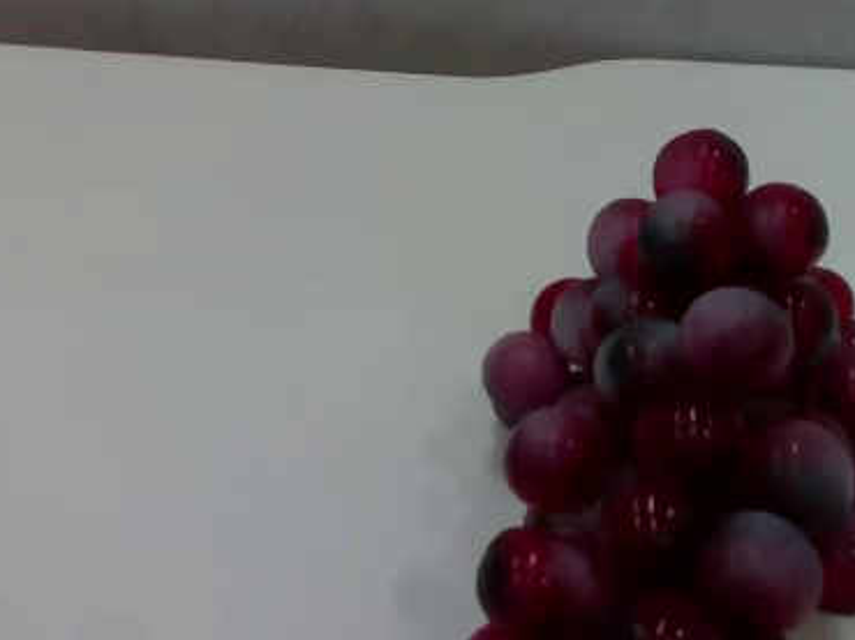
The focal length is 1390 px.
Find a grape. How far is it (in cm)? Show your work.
Pixel: (756, 564)
Endpoints: (706, 545), (818, 594)
Apparent size = √((818 − 706)² + (594 − 545)²) = 122 px
Real size ≈ 1.7 cm
Depth = focal length × real size / apparent size = 1390 × 1.7 / 122 = 19.4 cm
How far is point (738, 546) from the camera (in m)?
0.21
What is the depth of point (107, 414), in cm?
31.9
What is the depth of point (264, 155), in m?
0.43
